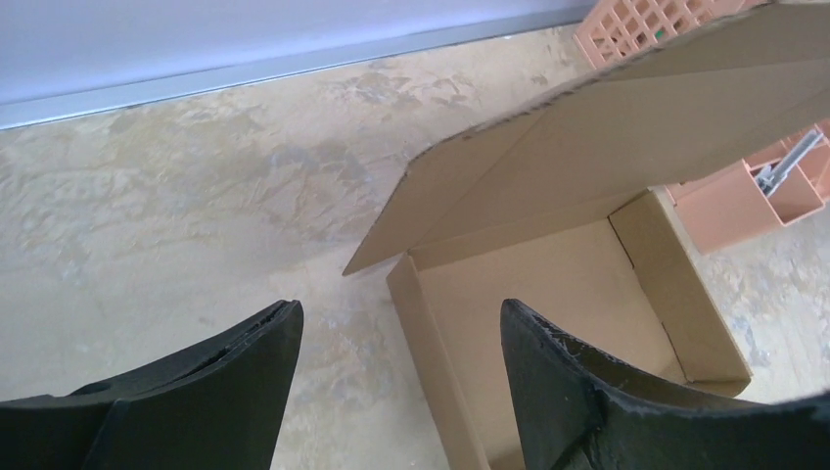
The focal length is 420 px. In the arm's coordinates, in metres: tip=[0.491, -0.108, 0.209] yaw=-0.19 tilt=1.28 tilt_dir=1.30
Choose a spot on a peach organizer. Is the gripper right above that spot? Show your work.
Peach organizer: at (727, 212)
Going straight down, the gripper lands at: (340, 376)
Gap right in the picture ≈ 0.381 m
Gap up in the picture ≈ 0.171 m
Picture right, in the arm's axes = (cos(yaw), sin(yaw)) = (cos(-0.19), sin(-0.19)) = (0.982, -0.189)
Picture up, in the arm's axes = (-sin(yaw), cos(yaw)) = (0.189, 0.982)
Move = gap right × picture right + gap up × picture up = 0.381 × (0.982, -0.189) + 0.171 × (0.189, 0.982) = (0.406, 0.096) m
Target = tip + move = (0.491, -0.108) + (0.406, 0.096) = (0.897, -0.012) m
Distance to move = √(0.406² + 0.096²) = 0.417 m
Lined up (within 0.02 m)? 0.417 ≥ 0.02, so no
